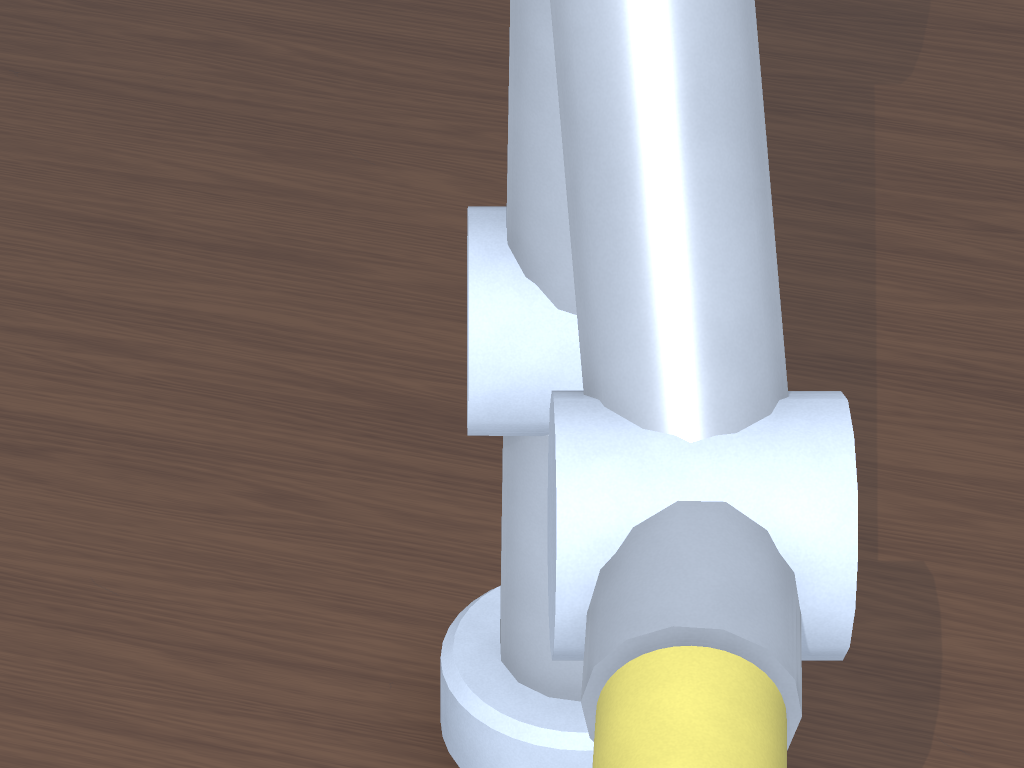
whether the spot at pixel column 526, row 457 is farther from the viewer than the spot at pixel column 460, row 313
(Y/N) Answer: N
What's the distance from my viewpoint to the spot at pixel column 761, row 288? (Unit: inches) Answer: 33.7
Need to know how much deeper the spot at pixel column 378, row 186 is than the spot at pixel column 545, row 746. (Unit: inches) Answer: 13.0
Checking: how far is the spot at pixel column 548, row 708 from my camera right now? (Unit: inches) Answer: 42.2
How far is the spot at pixel column 934, row 527 to the spot at pixel column 460, row 313? (Unit: inches) Answer: 8.6
